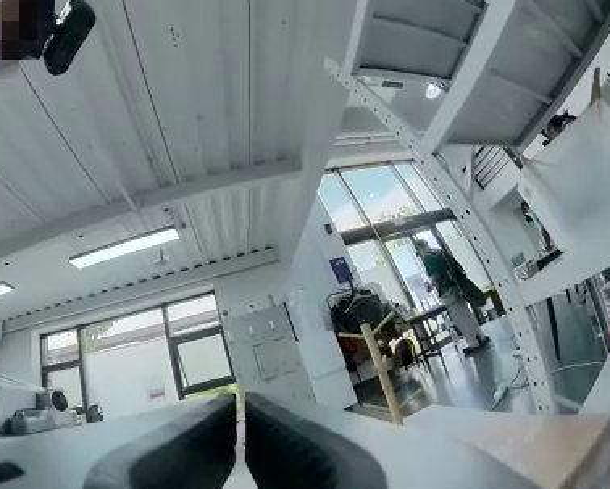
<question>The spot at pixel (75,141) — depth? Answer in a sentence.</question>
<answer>The distance from the camera to the spot at pixel (75,141) comes out to 1.24 m.</answer>
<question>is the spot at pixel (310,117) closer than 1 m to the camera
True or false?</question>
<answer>false</answer>
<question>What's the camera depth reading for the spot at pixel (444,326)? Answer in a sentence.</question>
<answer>From where the picture was taken, the spot at pixel (444,326) is about 3.49 m away.</answer>
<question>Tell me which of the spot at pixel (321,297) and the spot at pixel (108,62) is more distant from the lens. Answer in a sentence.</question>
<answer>In this photo, of the spot at pixel (321,297) and the spot at pixel (108,62), the more distant one is the spot at pixel (321,297).</answer>
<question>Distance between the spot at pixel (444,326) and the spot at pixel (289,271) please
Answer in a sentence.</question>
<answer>The Euclidean distance from the spot at pixel (444,326) to the spot at pixel (289,271) measures 2.54 m.</answer>
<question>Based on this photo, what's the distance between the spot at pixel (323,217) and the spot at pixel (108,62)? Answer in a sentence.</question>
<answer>The vector from the spot at pixel (323,217) to the spot at pixel (108,62) has a length of 4.05 m.</answer>
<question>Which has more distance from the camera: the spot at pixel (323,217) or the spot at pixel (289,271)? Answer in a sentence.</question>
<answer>From the camera's viewpoint, the farther of the spot at pixel (289,271) and the spot at pixel (323,217) is the spot at pixel (323,217).</answer>
